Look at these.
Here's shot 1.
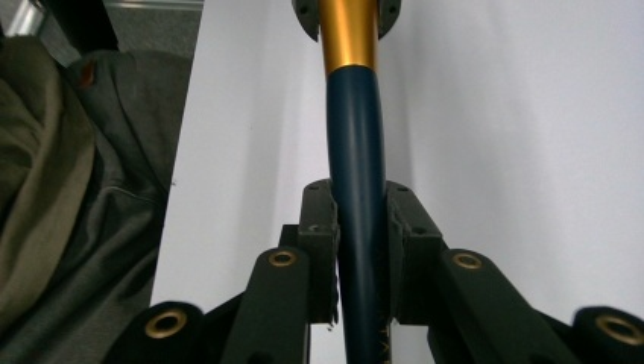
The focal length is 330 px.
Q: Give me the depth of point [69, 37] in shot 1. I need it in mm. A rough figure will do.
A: 445 mm.
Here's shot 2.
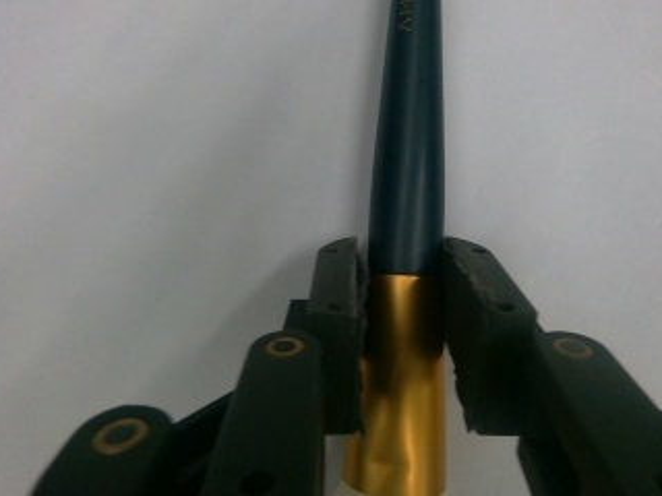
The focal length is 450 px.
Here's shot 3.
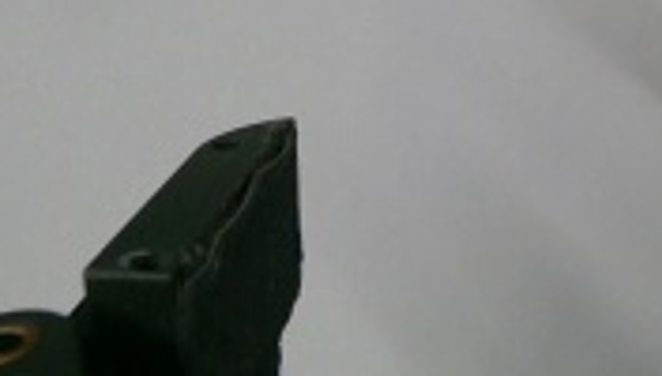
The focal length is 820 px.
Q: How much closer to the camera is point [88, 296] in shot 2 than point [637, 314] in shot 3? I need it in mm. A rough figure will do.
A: 57 mm.
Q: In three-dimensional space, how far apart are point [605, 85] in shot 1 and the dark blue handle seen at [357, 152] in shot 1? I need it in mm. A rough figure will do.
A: 254 mm.
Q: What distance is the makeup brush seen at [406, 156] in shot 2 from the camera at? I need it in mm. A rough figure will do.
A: 89 mm.
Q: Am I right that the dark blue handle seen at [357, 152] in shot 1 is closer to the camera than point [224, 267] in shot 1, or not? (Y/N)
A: Y.
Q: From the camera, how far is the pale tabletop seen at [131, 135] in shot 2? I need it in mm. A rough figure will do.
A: 120 mm.
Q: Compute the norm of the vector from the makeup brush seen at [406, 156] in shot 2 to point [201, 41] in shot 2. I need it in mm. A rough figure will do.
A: 69 mm.
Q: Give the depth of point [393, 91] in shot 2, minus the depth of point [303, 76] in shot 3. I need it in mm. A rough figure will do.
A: -145 mm.
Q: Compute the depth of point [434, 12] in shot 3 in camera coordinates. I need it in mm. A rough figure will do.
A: 233 mm.
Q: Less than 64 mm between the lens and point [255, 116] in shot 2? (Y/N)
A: N.
